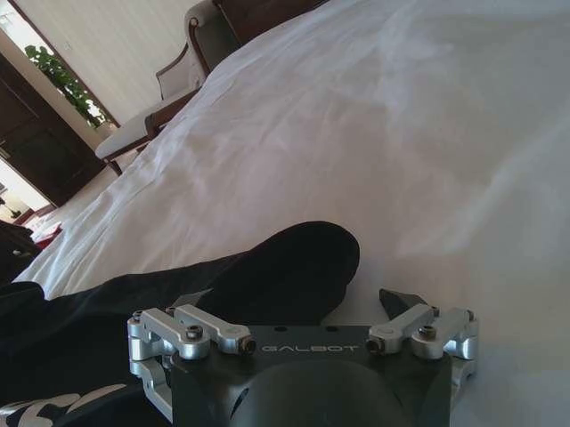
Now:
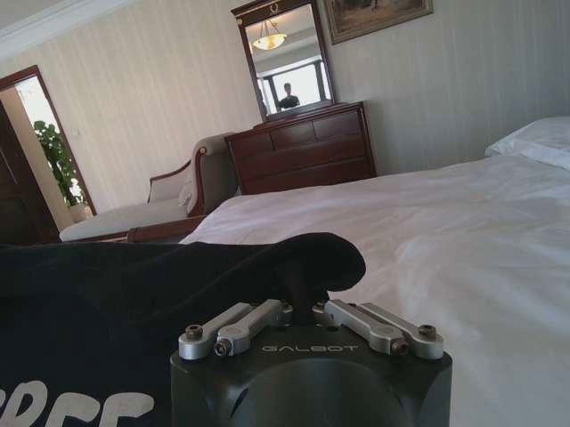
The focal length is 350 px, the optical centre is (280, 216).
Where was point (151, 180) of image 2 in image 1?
[158, 75]
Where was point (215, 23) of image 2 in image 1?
out of view
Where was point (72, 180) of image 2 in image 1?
[87, 101]
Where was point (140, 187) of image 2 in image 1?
[149, 86]
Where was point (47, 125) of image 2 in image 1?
[38, 49]
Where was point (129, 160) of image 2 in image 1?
[129, 61]
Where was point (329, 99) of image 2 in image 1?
out of view
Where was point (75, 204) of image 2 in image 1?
[99, 124]
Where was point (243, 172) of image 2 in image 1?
[243, 35]
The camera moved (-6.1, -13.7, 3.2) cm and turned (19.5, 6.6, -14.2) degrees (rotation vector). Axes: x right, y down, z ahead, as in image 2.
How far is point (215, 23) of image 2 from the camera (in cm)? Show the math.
Same point in image 1: out of view, so can't triangulate
Estimated depth ≈ 314.0 cm
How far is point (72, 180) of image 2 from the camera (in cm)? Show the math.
Same point in image 1: (87, 101)
Lens distortion: small
Corrected for the turn = (87, 101) rotated by (-19.5, -6.6, 14.2) degrees = (68, 172)
Parallax in y = 172 - 180 = -8 px, too small to triangulate
Estimated depth ≈ 474.4 cm
